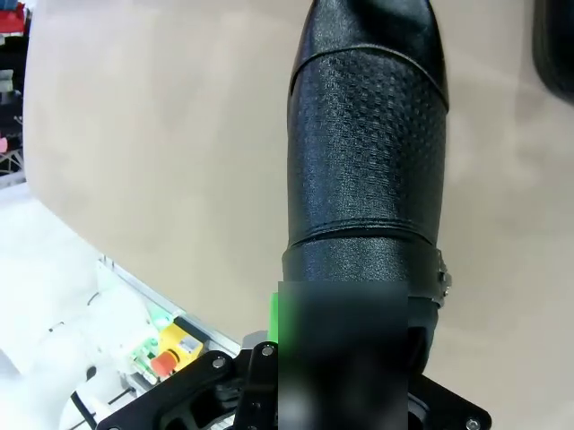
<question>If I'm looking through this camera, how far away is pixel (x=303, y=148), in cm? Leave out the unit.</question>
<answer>12.4</answer>
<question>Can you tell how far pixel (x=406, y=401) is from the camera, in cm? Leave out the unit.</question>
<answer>7.8</answer>
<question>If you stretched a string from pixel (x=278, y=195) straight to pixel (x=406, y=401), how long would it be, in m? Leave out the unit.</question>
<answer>0.183</answer>
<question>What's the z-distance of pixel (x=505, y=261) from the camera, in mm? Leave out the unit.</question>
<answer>182</answer>
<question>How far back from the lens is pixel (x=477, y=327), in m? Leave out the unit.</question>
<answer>0.202</answer>
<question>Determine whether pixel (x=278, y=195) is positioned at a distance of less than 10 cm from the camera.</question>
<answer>no</answer>
